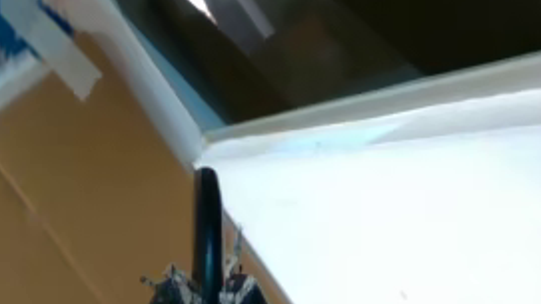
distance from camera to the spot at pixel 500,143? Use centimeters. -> 44.3 centimeters
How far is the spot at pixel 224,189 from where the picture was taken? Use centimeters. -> 96.6 centimeters
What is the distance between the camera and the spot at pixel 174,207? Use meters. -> 0.972 meters
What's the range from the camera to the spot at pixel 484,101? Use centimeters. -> 45.3 centimeters
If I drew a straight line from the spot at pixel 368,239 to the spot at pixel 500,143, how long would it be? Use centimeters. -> 26.8 centimeters
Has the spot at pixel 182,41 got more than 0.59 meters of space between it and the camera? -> Yes
